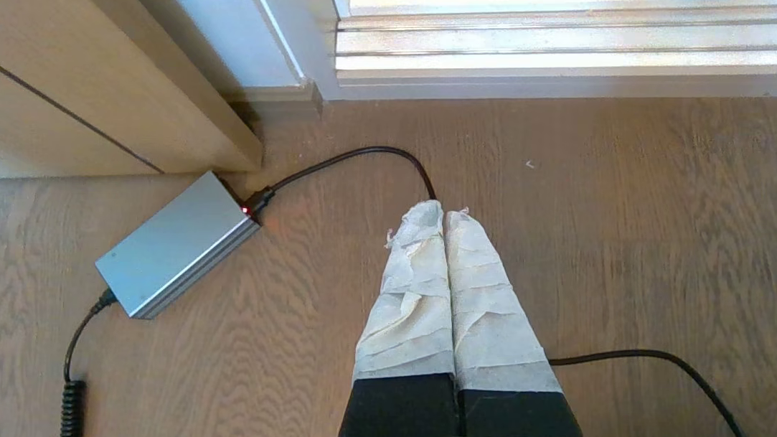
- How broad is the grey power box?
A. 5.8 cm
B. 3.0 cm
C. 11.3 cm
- C
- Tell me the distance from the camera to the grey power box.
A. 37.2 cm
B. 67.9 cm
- B
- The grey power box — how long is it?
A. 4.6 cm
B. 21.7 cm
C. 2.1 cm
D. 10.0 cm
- B
